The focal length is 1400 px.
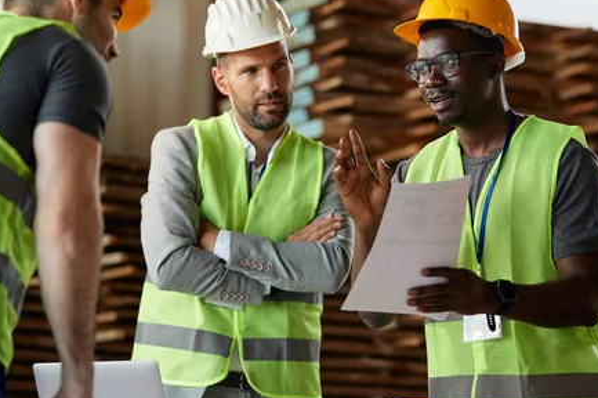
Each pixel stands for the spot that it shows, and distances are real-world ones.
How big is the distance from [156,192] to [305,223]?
1.67 ft

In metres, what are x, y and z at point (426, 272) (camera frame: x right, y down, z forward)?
(0.34, 0.20, 3.79)

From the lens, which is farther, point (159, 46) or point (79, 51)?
point (159, 46)

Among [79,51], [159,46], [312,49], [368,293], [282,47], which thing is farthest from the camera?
[159,46]

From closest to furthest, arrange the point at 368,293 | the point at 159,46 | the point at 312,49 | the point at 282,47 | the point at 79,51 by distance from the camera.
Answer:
the point at 79,51
the point at 368,293
the point at 282,47
the point at 312,49
the point at 159,46

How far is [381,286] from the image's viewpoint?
382cm

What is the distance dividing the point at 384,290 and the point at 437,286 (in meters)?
0.15

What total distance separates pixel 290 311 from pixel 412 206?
971 millimetres

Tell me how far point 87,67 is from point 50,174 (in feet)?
0.83

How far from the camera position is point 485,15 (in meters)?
4.41

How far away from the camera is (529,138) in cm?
420

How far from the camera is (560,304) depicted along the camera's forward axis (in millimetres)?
3844

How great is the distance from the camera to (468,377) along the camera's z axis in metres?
4.10

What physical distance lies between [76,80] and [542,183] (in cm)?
165

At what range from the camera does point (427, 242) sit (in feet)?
12.3

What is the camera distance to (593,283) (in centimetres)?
389

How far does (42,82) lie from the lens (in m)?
2.95

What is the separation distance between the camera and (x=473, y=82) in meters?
4.28

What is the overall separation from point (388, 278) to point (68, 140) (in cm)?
121

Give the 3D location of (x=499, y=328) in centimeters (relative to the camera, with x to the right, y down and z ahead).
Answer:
(57, 37, 400)

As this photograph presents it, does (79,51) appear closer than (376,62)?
Yes

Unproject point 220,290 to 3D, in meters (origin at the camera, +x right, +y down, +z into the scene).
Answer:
(-0.25, 0.29, 4.44)

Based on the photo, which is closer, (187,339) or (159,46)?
(187,339)
